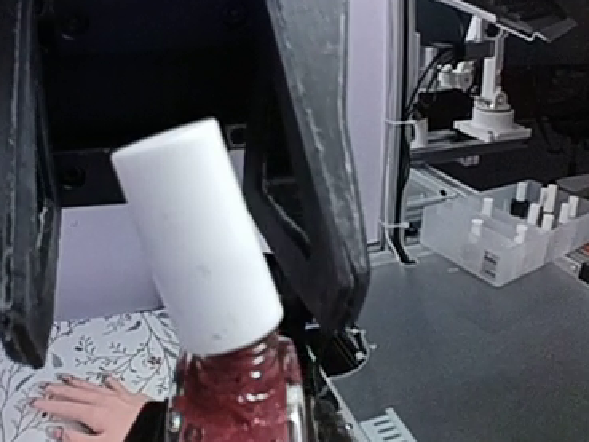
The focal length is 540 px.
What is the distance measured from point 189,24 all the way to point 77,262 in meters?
0.62

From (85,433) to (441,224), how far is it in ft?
1.85

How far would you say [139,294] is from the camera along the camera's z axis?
734mm

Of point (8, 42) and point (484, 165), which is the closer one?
point (8, 42)

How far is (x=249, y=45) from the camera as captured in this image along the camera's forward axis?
0.14 meters

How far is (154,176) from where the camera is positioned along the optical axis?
6.7 cm

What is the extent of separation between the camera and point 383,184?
2.617 feet

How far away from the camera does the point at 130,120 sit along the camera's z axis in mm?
142

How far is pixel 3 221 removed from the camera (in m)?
0.08

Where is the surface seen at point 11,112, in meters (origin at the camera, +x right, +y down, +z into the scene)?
(-0.050, -0.019, 0.087)

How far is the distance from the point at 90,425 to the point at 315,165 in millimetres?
456

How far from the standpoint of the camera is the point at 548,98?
3486 mm

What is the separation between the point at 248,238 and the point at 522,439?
0.50 metres

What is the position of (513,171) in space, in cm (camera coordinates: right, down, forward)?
(56.0, -11.3, 131.5)

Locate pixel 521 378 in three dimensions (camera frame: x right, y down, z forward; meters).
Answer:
(0.248, 0.176, 0.548)

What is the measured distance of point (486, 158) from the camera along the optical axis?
128.5cm

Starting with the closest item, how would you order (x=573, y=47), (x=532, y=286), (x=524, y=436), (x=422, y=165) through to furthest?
(x=524, y=436), (x=532, y=286), (x=422, y=165), (x=573, y=47)

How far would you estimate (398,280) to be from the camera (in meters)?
0.75

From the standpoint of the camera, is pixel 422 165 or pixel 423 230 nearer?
pixel 423 230

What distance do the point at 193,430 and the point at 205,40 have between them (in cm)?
9.4

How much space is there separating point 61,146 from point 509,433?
19.29 inches

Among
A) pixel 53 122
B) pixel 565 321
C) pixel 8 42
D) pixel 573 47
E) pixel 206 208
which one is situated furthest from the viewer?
pixel 573 47

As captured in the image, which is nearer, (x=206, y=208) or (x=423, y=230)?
(x=206, y=208)
